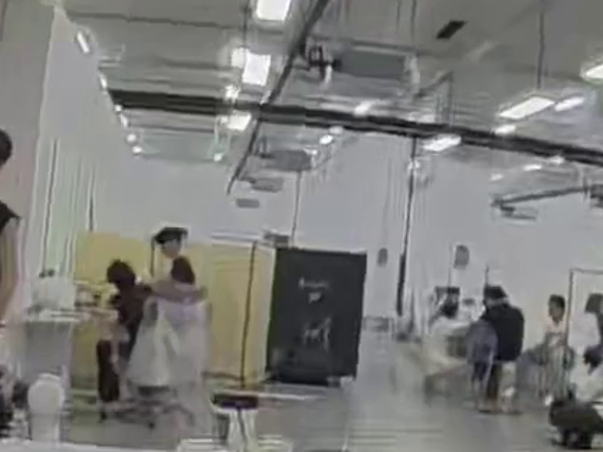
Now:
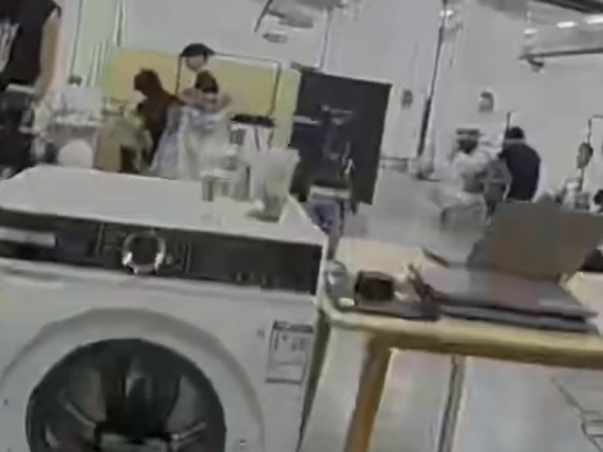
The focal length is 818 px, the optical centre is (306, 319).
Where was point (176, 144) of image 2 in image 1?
[153, 339]
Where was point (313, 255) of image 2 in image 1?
out of view
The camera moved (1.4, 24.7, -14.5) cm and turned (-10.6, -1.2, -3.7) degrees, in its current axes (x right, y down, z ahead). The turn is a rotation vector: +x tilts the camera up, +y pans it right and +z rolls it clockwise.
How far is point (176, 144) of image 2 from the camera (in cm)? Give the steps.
Same point in image 1: (153, 339)
Lens distortion: small
With the camera's turn undone = (153, 339) rotated by (10.6, 1.2, 3.7) degrees = (173, 177)
Parallax in y = 177 - 144 = 33 px
Pixels from centre = 177 - 319 = -142 px
Depth = (focal length · move down - pixels from centre · move ahead) / parallax = (818 · 24.7 - (-142) · (-14.5)) / 33 = (20204.6 - 2059) / 33 = 18145.6 / 33 = 549.9 cm
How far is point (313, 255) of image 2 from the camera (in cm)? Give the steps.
Same point in image 1: out of view, so can't triangulate
Estimated depth ≈ 130.8 cm
